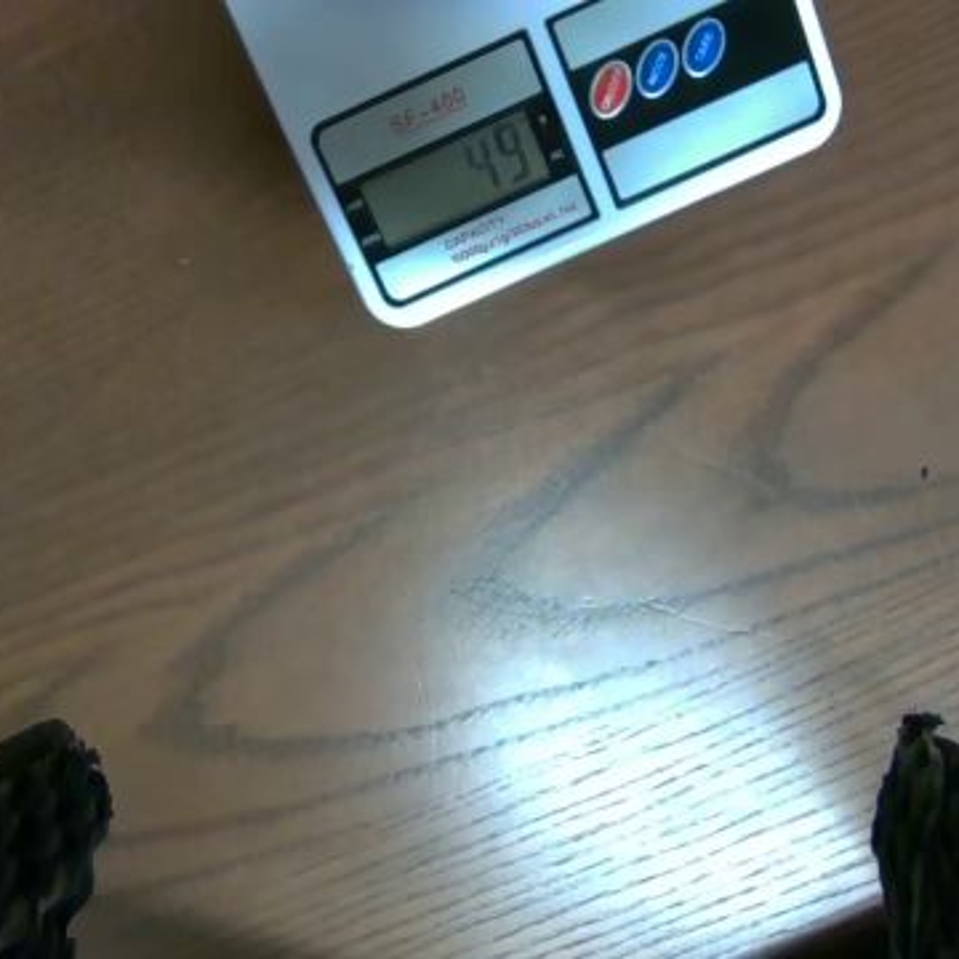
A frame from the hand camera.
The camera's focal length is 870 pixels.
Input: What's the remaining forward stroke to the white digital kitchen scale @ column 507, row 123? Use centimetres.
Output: about 19.5 centimetres
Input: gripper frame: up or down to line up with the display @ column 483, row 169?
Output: up
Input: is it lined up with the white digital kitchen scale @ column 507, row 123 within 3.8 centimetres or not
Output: no
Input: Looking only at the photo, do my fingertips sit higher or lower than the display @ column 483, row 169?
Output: lower
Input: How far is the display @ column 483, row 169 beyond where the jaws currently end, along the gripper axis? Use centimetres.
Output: about 19.2 centimetres
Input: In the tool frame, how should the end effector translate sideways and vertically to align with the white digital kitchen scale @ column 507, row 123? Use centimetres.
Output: right by 0.3 centimetres, up by 5.5 centimetres
